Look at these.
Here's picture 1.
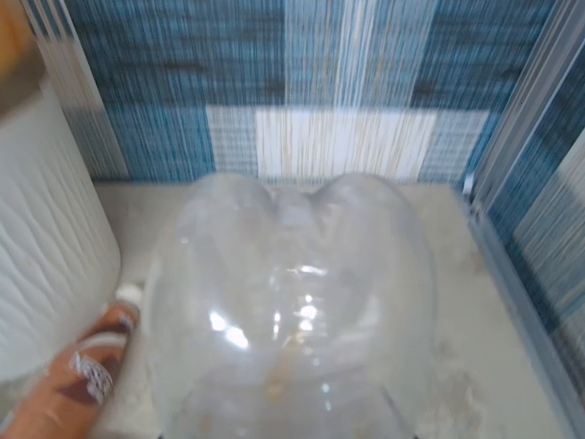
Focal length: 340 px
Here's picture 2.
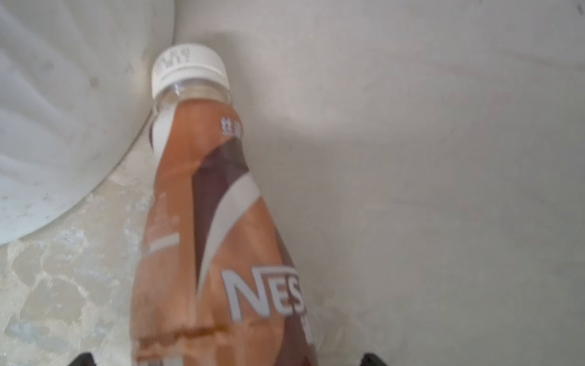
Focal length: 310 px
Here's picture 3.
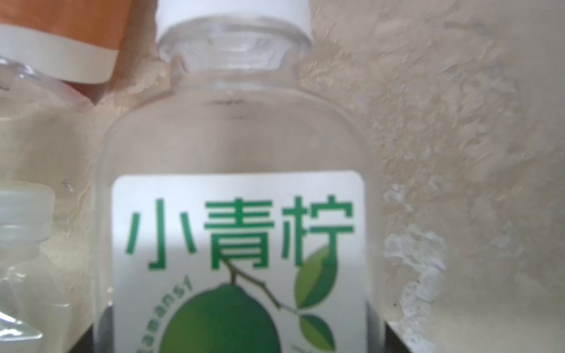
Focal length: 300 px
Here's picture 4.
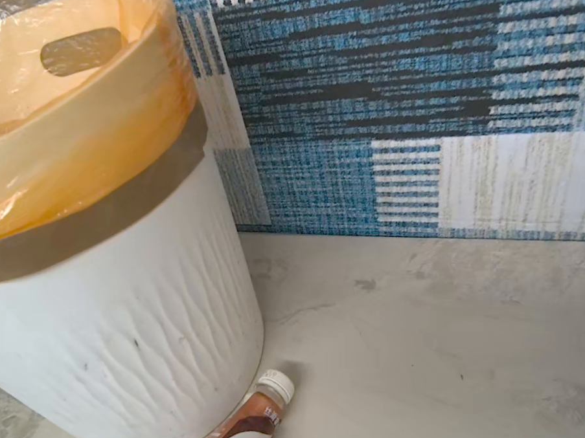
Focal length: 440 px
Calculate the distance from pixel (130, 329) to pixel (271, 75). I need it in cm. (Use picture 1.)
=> approx. 32.9 cm
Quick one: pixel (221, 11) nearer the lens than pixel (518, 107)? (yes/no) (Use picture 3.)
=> yes
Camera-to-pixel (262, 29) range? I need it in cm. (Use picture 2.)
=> approx. 15.8 cm
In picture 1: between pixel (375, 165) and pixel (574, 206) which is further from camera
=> pixel (375, 165)
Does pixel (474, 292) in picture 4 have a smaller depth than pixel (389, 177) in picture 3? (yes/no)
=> no
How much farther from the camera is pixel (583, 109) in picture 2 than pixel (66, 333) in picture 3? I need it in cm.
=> 3.0 cm
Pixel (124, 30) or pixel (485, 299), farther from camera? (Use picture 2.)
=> pixel (485, 299)
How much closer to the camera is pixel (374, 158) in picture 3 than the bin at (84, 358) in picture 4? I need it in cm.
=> 12.7 cm
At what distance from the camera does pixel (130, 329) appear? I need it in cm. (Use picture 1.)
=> approx. 35.3 cm
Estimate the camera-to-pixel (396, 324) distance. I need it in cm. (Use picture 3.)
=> approx. 14.0 cm
